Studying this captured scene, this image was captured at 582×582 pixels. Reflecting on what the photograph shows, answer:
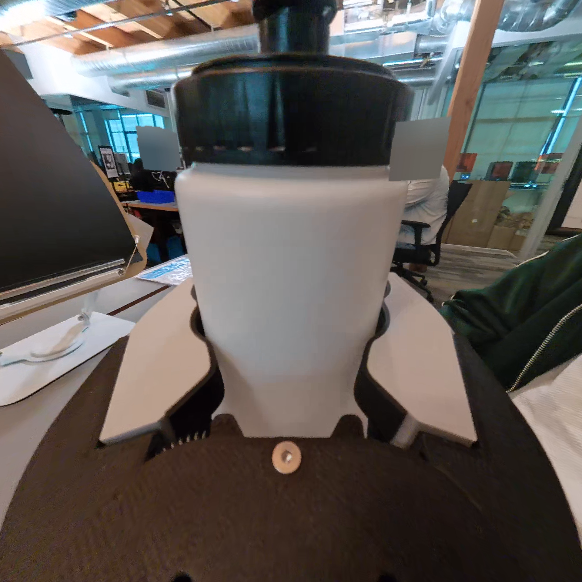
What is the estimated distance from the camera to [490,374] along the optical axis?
0.07m

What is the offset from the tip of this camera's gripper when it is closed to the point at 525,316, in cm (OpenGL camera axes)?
(33.6, -4.6, -20.4)

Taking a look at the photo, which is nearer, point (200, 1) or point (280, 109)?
point (280, 109)

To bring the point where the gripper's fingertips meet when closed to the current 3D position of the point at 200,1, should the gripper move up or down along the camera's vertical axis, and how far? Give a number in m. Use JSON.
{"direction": "up", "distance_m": 4.311}

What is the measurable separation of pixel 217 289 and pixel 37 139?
0.56 metres

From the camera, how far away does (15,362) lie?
0.42 meters

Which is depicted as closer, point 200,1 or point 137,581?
point 137,581

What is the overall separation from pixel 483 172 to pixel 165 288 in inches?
254.51

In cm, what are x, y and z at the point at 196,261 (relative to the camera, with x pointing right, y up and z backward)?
(-2.8, 0.9, -7.4)

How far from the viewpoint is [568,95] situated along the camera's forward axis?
415.7 centimetres

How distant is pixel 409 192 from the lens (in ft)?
5.96

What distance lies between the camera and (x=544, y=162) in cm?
424.6

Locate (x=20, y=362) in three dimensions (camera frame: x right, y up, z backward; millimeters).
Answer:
(-467, -124, -422)

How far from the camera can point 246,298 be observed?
69 mm

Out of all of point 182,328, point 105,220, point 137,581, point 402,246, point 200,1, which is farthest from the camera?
point 200,1

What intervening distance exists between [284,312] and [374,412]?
0.04 m

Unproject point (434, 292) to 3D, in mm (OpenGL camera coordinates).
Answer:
(1394, -19, -2376)

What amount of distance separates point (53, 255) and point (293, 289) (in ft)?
1.56

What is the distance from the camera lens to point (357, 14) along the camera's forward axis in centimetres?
344.3

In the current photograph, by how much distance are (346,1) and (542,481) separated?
5171 millimetres

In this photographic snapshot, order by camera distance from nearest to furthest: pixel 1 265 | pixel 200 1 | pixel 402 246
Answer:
pixel 1 265
pixel 402 246
pixel 200 1

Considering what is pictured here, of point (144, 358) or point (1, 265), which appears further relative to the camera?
point (1, 265)

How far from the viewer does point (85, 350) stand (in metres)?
0.45

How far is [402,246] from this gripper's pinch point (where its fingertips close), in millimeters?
2178

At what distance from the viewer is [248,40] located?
391.4 centimetres

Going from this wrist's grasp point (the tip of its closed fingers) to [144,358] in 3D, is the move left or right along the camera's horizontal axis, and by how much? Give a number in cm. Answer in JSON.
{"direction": "left", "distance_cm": 4.4}

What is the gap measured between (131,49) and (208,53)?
1.62 m
